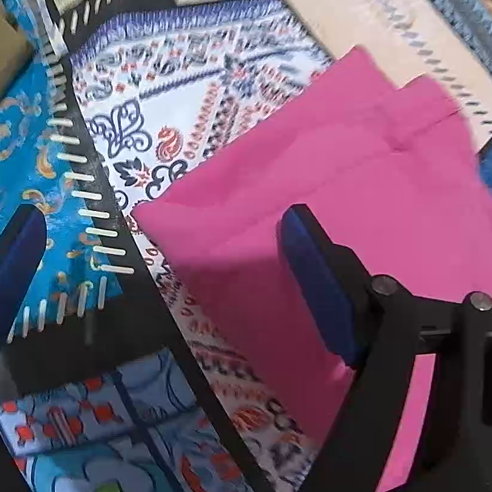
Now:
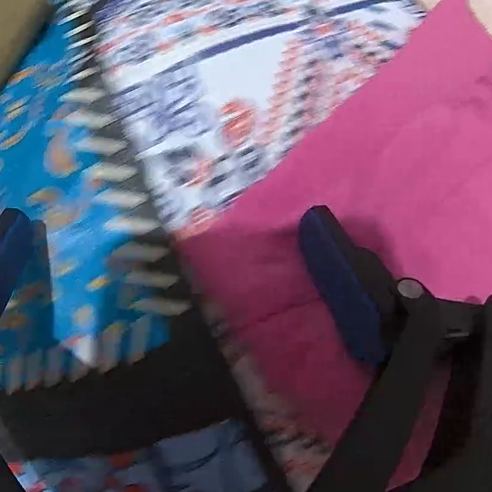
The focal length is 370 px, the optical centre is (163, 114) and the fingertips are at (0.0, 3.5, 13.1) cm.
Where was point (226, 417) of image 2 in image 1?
[164, 346]
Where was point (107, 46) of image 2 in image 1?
[80, 85]
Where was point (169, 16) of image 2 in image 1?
[125, 64]
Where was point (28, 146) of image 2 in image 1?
[20, 157]
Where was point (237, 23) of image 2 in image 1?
[176, 70]
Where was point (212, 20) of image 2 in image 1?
[157, 68]
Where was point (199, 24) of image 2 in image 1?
[148, 71]
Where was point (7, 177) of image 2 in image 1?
[2, 181]
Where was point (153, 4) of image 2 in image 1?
[114, 54]
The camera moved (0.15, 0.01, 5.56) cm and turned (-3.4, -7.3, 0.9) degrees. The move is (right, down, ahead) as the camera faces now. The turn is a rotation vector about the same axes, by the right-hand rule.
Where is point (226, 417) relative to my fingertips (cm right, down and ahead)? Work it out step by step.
Match in image 1: (164, 346)
Lens distortion: too large to triangulate
Estimated depth ≈ 8.0 cm
Right of the camera ≈ 1.9 cm
Down from the camera ≈ 8.9 cm
From the fingertips = (right, down, depth) − fingertips = (1.9, 8.9, 8.0) − (0.0, 3.5, 13.1) = (1.9, 5.4, -5.1) cm
Between the fingers? no
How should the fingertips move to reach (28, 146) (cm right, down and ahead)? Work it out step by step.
Match in image 1: (20, 157)
Lens distortion: too large to triangulate
Estimated depth ≈ 14.3 cm
Right of the camera ≈ -5.5 cm
Down from the camera ≈ 1.3 cm
From the fingertips = (right, down, depth) − fingertips = (-5.5, 1.3, 14.3) − (0.0, 3.5, 13.1) = (-5.5, -2.2, 1.2) cm
Between the fingers? no
